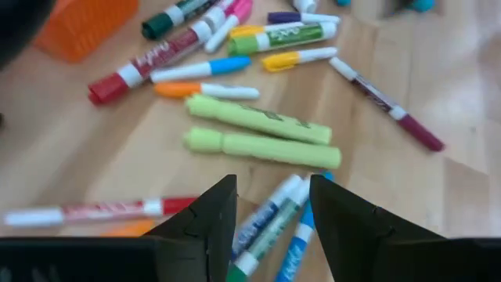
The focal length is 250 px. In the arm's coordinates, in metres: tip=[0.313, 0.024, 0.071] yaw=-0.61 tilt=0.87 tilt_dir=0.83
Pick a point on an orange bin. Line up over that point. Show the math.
Orange bin: pixel (84, 22)
Going straight down, the gripper lands at: (250, 223)
Gap right in the picture ≈ -0.134 m
Gap up in the picture ≈ 0.136 m
Picture right, in the arm's axes = (cos(yaw), sin(yaw)) = (cos(-0.61), sin(-0.61)) = (0.820, -0.573)
Picture up, in the arm's axes = (-sin(yaw), cos(yaw)) = (0.573, 0.820)
Move = gap right × picture right + gap up × picture up = -0.134 × (0.820, -0.573) + 0.136 × (0.573, 0.820) = (-0.032, 0.188) m
Goal = tip + move = (0.313, 0.024) + (-0.032, 0.188) = (0.281, 0.212) m
Length of the move = √((-0.032)² + 0.188²) = 0.191 m
Lined up before moving (within 0.02 m)? 0.191 ≥ 0.02, so no
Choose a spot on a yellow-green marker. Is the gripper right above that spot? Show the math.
Yellow-green marker: pixel (236, 113)
Going straight down, the gripper lands at: (250, 223)
Gap right in the picture ≈ -0.014 m
Gap up in the picture ≈ 0.082 m
Picture right, in the arm's axes = (cos(yaw), sin(yaw)) = (cos(-0.61), sin(-0.61)) = (0.820, -0.573)
Picture up, in the arm's axes = (-sin(yaw), cos(yaw)) = (0.573, 0.820)
Move = gap right × picture right + gap up × picture up = -0.014 × (0.820, -0.573) + 0.082 × (0.573, 0.820) = (0.036, 0.075) m
Goal = tip + move = (0.313, 0.024) + (0.036, 0.075) = (0.349, 0.099) m
Length of the move = √(0.036² + 0.075²) = 0.083 m
Lined up (within 0.02 m)? 0.083 ≥ 0.02, so no
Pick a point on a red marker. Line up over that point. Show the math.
Red marker: pixel (387, 105)
Going straight down, the gripper lands at: (250, 223)
Gap right in the picture ≈ 0.133 m
Gap up in the picture ≈ 0.115 m
Picture right, in the arm's axes = (cos(yaw), sin(yaw)) = (cos(-0.61), sin(-0.61)) = (0.820, -0.573)
Picture up, in the arm's axes = (-sin(yaw), cos(yaw)) = (0.573, 0.820)
Move = gap right × picture right + gap up × picture up = 0.133 × (0.820, -0.573) + 0.115 × (0.573, 0.820) = (0.175, 0.018) m
Goal = tip + move = (0.313, 0.024) + (0.175, 0.018) = (0.488, 0.042) m
Length of the move = √(0.175² + 0.018²) = 0.176 m
Lined up before moving (within 0.02 m)? 0.176 ≥ 0.02, so no
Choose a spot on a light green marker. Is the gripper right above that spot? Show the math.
Light green marker: pixel (296, 35)
Going straight down, the gripper lands at: (250, 223)
Gap right in the picture ≈ 0.043 m
Gap up in the picture ≈ 0.181 m
Picture right, in the arm's axes = (cos(yaw), sin(yaw)) = (cos(-0.61), sin(-0.61)) = (0.820, -0.573)
Picture up, in the arm's axes = (-sin(yaw), cos(yaw)) = (0.573, 0.820)
Move = gap right × picture right + gap up × picture up = 0.043 × (0.820, -0.573) + 0.181 × (0.573, 0.820) = (0.139, 0.124) m
Goal = tip + move = (0.313, 0.024) + (0.139, 0.124) = (0.452, 0.148) m
Length of the move = √(0.139² + 0.124²) = 0.186 m
Lined up (within 0.02 m)? 0.186 ≥ 0.02, so no
